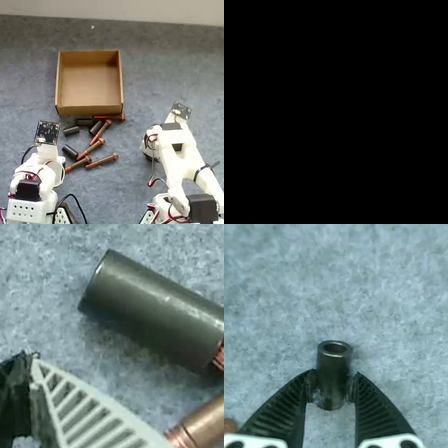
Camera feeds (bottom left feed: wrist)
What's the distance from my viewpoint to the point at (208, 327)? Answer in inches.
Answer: 4.9 in from the camera.
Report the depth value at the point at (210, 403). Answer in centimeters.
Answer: About 13.4 cm.
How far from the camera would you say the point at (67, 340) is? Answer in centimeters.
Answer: Its depth is about 13.8 cm.
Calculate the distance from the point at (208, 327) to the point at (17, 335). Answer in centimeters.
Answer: About 4.9 cm apart.
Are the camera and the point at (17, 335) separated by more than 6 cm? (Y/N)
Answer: Y
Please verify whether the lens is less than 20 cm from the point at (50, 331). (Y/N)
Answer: Y
